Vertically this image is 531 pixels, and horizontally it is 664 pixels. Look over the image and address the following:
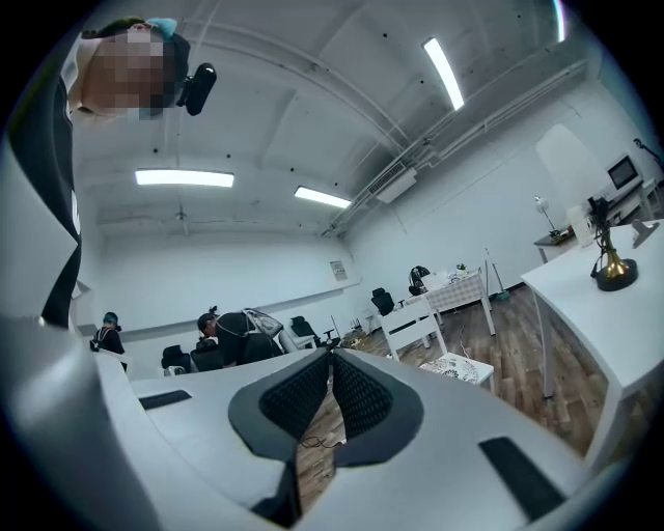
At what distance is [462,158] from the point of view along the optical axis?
2271 millimetres

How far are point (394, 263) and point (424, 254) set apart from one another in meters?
0.780

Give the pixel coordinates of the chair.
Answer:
(412, 319)

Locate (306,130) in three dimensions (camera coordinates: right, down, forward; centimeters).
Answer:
(-41.0, -210.2, 188.5)

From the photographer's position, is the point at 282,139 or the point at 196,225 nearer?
the point at 282,139

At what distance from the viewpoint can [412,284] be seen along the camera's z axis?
2368mm

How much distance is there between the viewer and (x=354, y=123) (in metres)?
2.003

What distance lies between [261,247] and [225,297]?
125.4 cm

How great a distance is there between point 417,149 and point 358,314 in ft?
13.296

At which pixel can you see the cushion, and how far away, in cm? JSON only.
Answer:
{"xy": [463, 366], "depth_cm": 59.0}

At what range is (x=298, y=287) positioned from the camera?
10.746ft

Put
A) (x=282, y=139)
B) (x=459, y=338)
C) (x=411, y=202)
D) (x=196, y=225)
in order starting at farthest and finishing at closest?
(x=411, y=202), (x=196, y=225), (x=282, y=139), (x=459, y=338)

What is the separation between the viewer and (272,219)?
3176mm

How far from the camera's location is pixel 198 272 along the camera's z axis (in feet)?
7.180

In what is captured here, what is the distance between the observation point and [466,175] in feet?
7.577

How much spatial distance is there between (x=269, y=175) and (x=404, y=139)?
8.982 ft

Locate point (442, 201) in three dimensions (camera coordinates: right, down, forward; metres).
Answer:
(2.294, -1.439, 2.779)

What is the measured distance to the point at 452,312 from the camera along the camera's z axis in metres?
2.741

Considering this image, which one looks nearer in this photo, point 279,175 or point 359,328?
point 279,175
